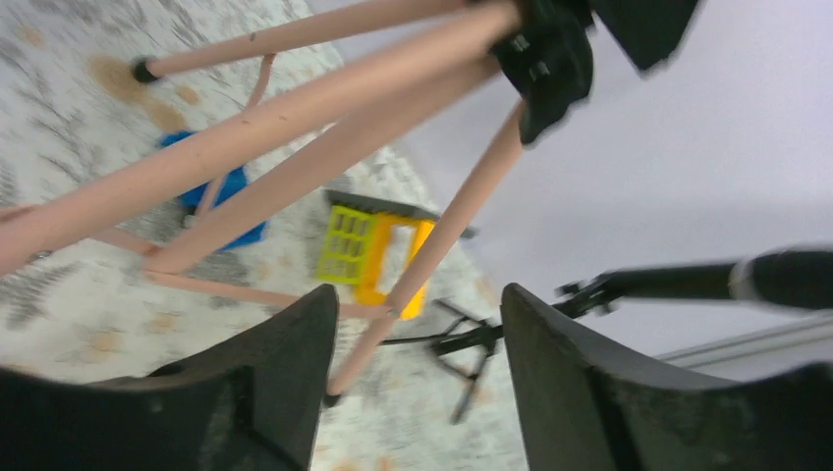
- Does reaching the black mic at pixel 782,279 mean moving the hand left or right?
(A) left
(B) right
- B
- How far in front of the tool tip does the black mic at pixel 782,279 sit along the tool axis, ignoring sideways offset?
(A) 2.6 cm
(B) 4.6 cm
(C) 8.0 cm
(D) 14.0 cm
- C
